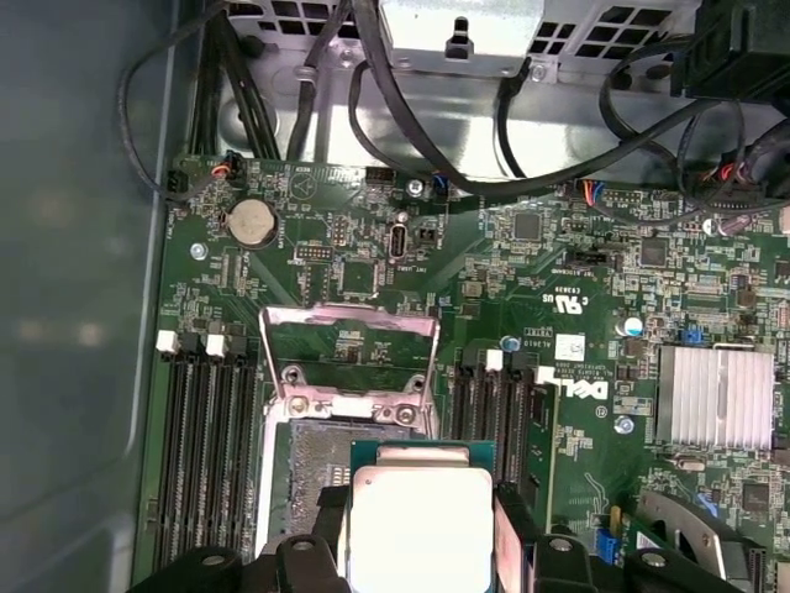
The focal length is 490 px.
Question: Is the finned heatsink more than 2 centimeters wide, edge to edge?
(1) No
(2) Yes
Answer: 2

